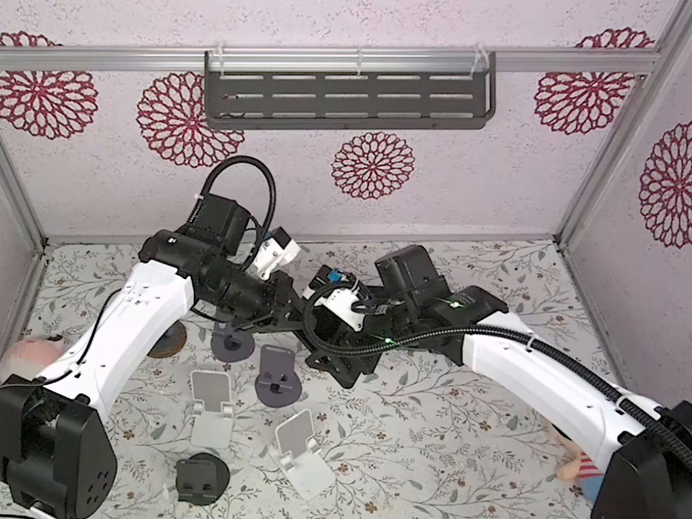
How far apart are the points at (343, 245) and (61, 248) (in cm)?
62.5
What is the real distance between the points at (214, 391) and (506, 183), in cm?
75.3
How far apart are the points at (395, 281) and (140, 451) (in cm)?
52.7
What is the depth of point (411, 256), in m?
0.67
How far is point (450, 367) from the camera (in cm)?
103.3
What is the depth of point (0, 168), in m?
1.10
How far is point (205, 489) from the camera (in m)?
0.85
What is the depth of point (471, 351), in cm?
58.9
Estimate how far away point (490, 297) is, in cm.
62.0
